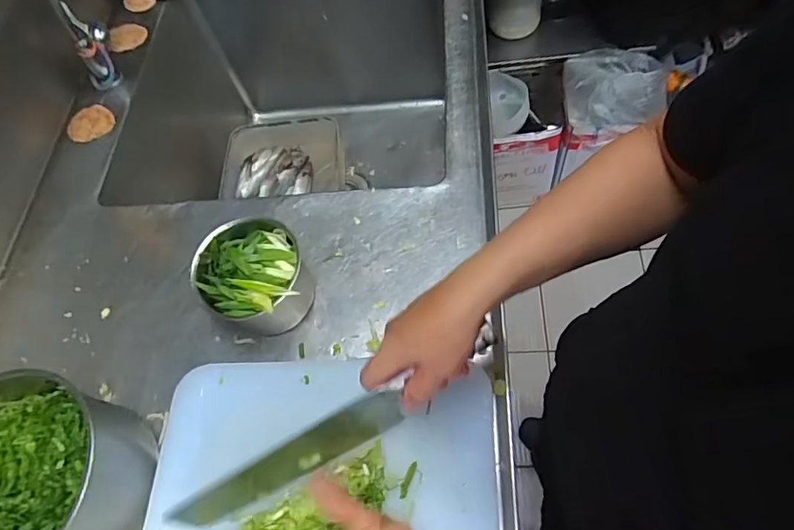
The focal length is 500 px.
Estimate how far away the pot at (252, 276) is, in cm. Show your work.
Edges: (190, 278), (313, 278)
Physical size ≈ 14.1 cm
Size in the image = 313 − 190 = 123 px
Depth = focal length × physical size ÷ size in the image = 500 × 14.1 ÷ 123 = 57.3 cm
